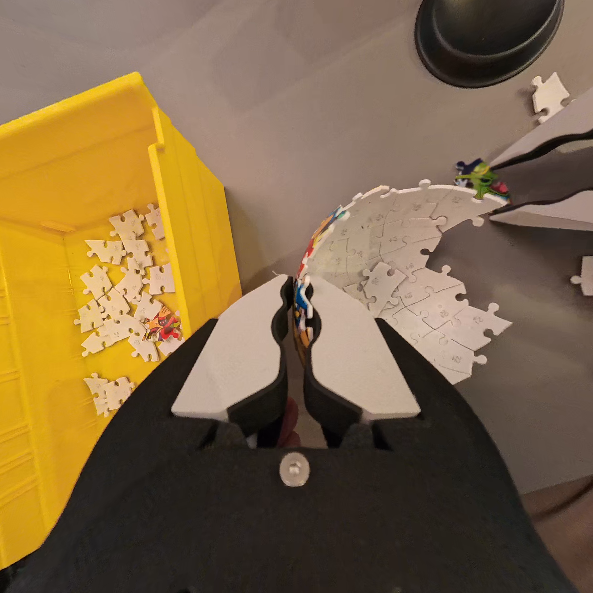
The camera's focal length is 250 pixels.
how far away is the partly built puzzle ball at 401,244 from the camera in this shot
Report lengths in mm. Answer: 174
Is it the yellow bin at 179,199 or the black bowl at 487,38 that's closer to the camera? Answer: yellow bin
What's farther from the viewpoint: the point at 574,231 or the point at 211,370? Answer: point at 574,231
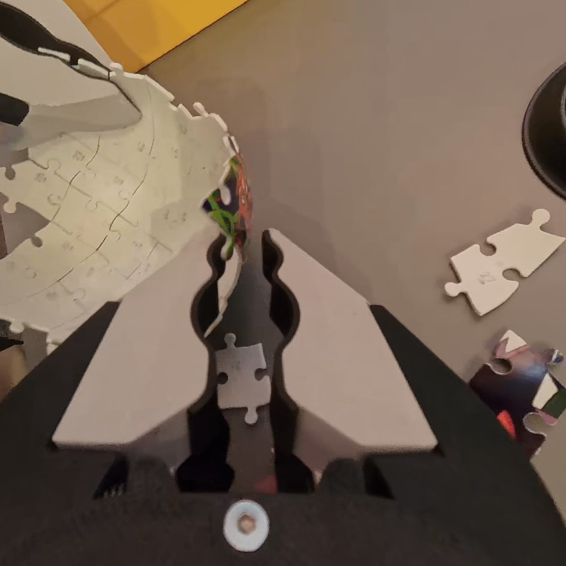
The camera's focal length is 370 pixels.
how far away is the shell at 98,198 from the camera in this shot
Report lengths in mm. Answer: 186
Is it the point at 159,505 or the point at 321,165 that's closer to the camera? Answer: point at 159,505
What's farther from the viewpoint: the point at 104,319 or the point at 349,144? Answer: point at 349,144
